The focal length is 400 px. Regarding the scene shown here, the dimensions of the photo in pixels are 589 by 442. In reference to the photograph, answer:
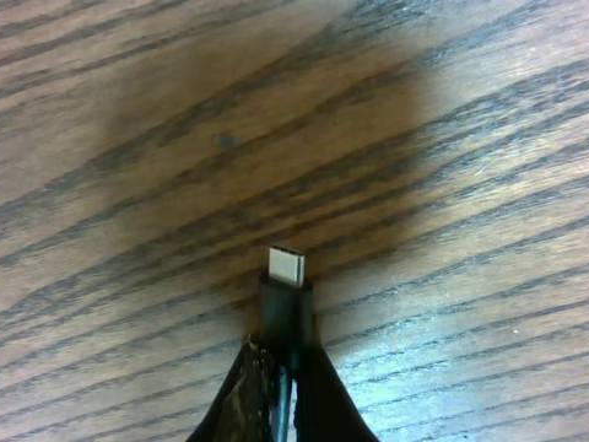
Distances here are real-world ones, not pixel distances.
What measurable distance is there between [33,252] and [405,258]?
8.5 cm

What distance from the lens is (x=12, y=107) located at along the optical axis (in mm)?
82

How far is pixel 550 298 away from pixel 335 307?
0.048m

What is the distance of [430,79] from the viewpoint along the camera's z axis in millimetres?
74

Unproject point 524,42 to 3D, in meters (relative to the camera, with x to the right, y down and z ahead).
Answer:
(0.042, -0.032, 0.071)

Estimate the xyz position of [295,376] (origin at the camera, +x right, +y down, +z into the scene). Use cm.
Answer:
(0.0, 3.5, 9.1)

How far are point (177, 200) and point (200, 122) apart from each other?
18mm

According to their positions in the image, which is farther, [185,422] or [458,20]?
[185,422]

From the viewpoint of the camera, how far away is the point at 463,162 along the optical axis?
79mm

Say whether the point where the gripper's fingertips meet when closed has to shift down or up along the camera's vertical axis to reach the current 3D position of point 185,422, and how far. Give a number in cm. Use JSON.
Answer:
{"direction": "down", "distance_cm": 2.0}

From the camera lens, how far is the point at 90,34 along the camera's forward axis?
76 millimetres

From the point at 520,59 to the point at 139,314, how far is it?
9.8 cm

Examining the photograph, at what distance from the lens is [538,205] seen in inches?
3.18

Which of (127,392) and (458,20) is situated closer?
(458,20)

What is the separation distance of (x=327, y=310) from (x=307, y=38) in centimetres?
5.8

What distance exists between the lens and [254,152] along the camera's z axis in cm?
8.1

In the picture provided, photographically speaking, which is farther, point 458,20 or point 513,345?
point 513,345

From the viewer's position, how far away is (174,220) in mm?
87

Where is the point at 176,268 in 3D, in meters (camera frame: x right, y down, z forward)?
(-0.027, 0.011, 0.091)

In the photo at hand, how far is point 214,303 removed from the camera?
9.4 centimetres

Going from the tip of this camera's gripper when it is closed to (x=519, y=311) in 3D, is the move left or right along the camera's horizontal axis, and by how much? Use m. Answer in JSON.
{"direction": "right", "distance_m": 0.051}

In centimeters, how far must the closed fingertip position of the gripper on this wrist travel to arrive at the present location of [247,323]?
1.5

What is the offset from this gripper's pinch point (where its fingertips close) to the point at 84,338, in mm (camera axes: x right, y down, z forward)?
(-53, -5, 5)

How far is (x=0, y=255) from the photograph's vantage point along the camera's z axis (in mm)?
94

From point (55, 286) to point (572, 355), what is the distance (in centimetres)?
12.3
